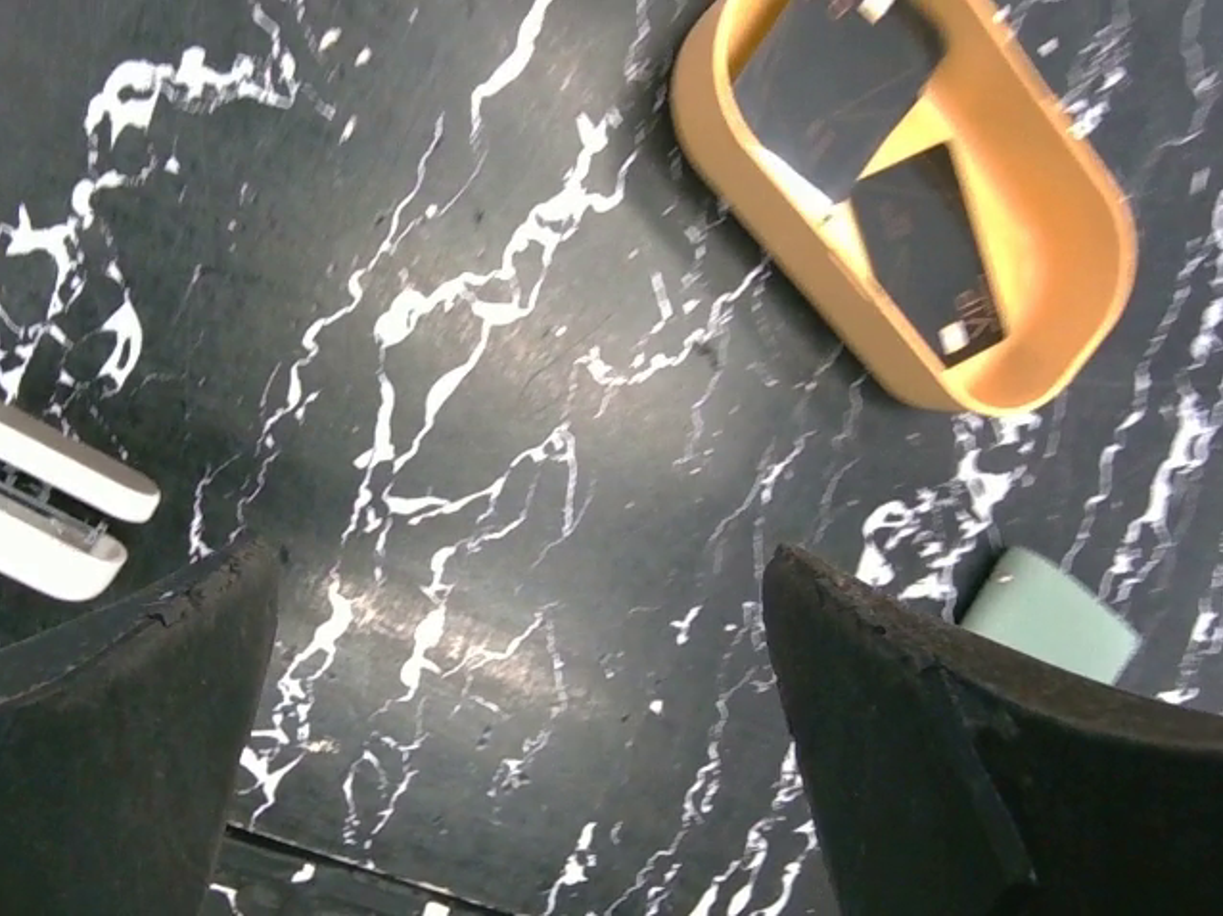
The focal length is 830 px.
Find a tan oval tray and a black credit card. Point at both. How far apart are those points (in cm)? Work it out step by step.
Tan oval tray: at (1049, 215), depth ≈ 32.8 cm
Black credit card: at (907, 206), depth ≈ 32.4 cm
Difference in the image plane ≈ 5.9 cm
Depth difference = 32.8 - 32.4 = 0.4 cm
Total distance = sqrt(difference in the image plane^2 + depth difference^2) = sqrt(5.9^2 + 0.4^2) = 5.9 cm
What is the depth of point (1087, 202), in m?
0.312
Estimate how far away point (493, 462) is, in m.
0.299
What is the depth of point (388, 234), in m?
0.279
